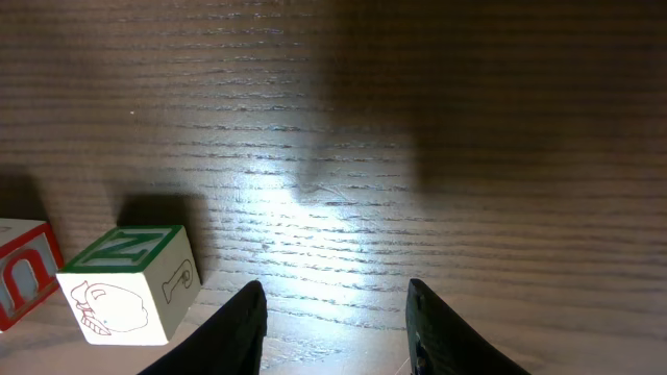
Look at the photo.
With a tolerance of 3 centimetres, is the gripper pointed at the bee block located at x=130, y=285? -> no
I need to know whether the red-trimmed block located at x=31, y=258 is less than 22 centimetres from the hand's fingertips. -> yes
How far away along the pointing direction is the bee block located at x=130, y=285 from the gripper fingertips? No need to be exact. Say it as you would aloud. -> one centimetre
